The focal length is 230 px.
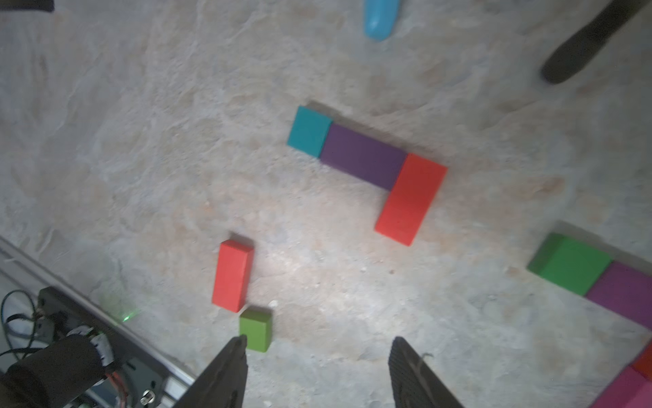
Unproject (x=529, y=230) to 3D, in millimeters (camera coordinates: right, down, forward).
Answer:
(158, 11, 169)

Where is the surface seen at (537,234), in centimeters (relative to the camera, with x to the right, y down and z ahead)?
(16.3, 1.4, 16.8)

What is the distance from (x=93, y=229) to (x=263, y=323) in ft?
0.771

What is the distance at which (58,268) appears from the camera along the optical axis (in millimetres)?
294

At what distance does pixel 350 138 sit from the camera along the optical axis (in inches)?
6.90

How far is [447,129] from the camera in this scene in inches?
6.87

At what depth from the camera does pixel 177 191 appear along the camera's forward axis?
23.8 cm

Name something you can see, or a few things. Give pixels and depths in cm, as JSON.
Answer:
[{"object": "teal square", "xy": [309, 131], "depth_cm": 18.1}, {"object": "red bar", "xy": [411, 199], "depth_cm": 17.0}, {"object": "purple bar", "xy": [363, 155], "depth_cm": 17.5}]

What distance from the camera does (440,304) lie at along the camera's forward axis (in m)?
0.191

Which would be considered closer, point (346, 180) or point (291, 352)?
point (346, 180)

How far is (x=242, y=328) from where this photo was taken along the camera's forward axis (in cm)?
22.4

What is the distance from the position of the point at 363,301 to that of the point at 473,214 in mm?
112

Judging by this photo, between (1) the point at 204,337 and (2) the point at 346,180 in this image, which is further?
(1) the point at 204,337

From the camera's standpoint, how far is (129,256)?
0.866ft

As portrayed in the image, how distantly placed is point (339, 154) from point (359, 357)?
17.4 cm

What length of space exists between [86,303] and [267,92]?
13.12 inches

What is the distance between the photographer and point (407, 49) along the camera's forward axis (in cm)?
17.2

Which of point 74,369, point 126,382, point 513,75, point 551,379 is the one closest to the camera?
point 513,75
